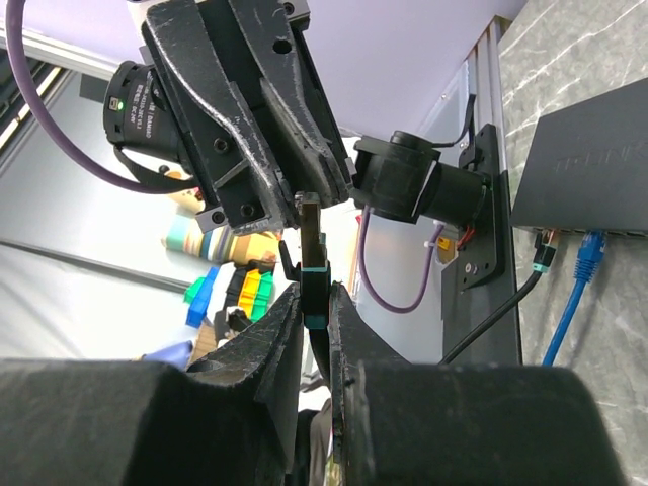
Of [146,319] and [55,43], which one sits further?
[146,319]

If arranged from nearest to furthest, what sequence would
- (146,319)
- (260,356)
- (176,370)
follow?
(176,370)
(260,356)
(146,319)

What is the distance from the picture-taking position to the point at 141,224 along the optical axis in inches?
98.99

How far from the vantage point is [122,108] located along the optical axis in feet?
0.79

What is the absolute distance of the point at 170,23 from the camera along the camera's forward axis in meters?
0.16

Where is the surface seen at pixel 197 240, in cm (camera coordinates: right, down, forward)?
(-82.8, -0.3, 247.1)

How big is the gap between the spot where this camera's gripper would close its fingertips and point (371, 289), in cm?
30.6

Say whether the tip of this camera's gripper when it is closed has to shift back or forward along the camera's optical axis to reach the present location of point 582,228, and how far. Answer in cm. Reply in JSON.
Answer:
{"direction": "forward", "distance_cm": 11.8}

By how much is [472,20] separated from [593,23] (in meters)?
0.25

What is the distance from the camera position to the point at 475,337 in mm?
319

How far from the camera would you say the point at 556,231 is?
304 mm

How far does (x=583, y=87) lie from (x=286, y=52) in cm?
30.3

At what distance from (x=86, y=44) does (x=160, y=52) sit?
702 millimetres

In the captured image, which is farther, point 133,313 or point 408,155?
point 133,313

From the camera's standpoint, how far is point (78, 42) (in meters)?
0.69

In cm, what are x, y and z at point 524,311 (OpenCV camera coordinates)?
(16.5, 6.0, 33.8)

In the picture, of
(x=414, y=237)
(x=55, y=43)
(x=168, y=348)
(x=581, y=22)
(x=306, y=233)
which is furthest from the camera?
(x=168, y=348)

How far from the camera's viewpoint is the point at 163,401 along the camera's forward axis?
0.03 meters

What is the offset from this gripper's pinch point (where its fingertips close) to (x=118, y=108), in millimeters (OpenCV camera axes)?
(-124, -99, 92)

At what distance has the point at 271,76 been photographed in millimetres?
144

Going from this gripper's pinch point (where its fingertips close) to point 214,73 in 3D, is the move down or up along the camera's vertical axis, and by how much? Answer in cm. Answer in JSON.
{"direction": "up", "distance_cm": 8.1}

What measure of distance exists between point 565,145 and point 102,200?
2.77 metres

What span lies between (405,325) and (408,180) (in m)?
0.26

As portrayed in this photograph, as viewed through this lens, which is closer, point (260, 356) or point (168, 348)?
point (260, 356)

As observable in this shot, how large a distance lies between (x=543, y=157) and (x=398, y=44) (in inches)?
15.12

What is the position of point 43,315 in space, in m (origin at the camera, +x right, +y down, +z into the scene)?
(-1.635, 0.422, 2.236)

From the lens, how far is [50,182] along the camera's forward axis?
2.52 metres
